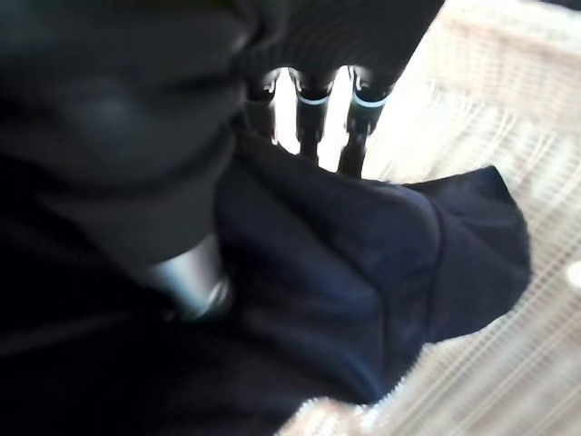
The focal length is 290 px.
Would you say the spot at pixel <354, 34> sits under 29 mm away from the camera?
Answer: no
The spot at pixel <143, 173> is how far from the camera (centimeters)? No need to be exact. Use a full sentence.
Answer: The camera sees the spot at pixel <143, 173> at a depth of 5 cm.
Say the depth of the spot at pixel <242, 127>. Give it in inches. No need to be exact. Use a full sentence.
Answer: Looking through the camera, the spot at pixel <242, 127> is about 4 in away.
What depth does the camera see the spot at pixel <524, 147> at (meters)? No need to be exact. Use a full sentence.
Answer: The spot at pixel <524, 147> sits 0.19 m from the camera.
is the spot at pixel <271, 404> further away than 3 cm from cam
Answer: yes
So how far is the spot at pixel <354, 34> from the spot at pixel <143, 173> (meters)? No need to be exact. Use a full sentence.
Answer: distance from the spot at pixel <354, 34> to the spot at pixel <143, 173> is roughly 0.05 m
